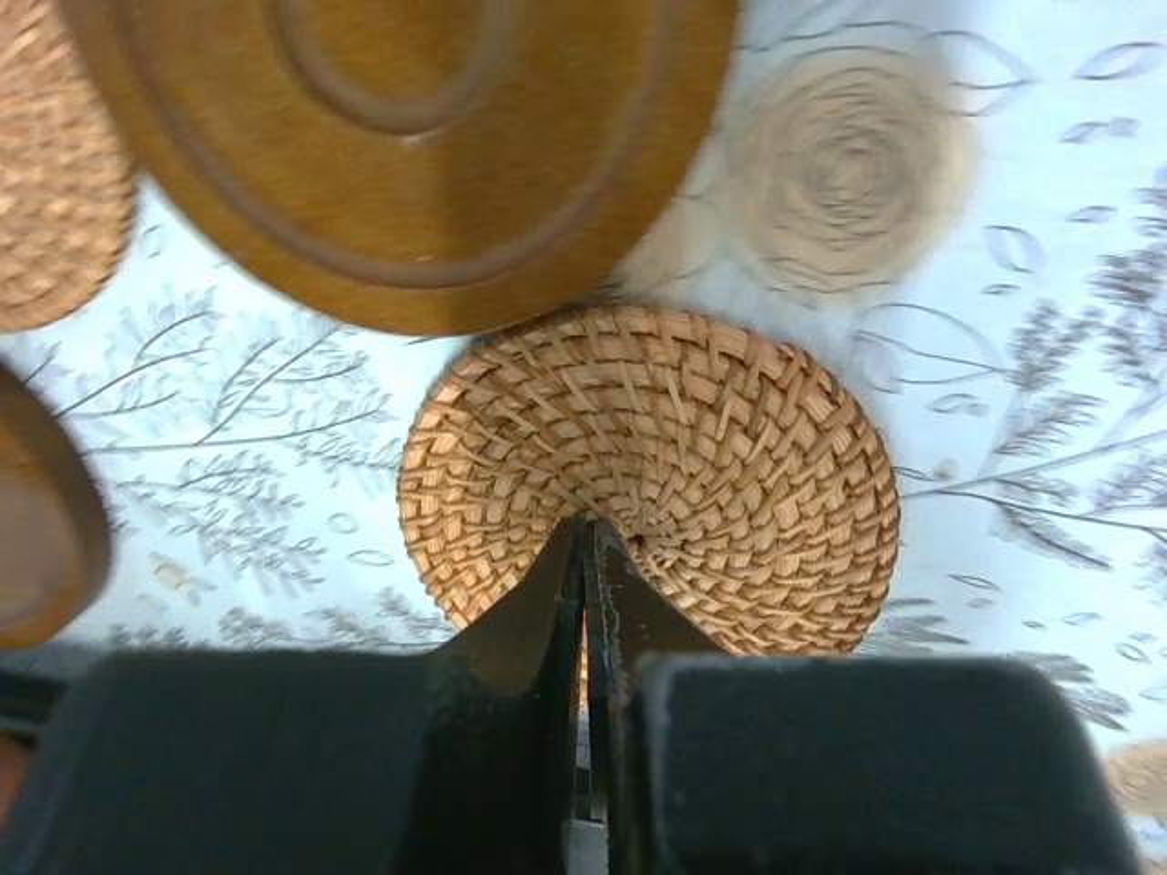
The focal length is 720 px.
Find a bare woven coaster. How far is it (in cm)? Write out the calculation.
Location: (739, 473)
Endpoints: (405, 451), (895, 500)
Size in the image = √((895 − 405)² + (500 − 451)²) = 492 px
True size ≈ 9.9 cm
Depth = focal length × true size ÷ size in the image = 720 × 9.9 ÷ 492 = 14.5 cm
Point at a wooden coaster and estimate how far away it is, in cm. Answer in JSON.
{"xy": [434, 164], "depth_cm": 11.9}
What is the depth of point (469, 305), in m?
0.130
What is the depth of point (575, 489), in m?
0.148
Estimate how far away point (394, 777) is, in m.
0.030
